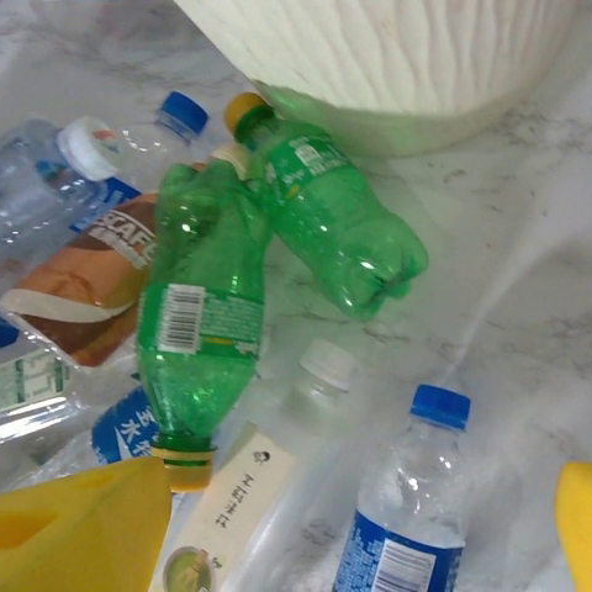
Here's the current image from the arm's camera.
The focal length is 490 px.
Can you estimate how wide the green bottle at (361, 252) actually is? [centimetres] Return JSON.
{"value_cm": 5.7}
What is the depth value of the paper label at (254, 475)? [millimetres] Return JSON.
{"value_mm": 243}
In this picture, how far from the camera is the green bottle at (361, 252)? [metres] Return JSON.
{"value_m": 0.257}
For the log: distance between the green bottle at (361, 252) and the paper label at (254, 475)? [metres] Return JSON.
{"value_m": 0.126}
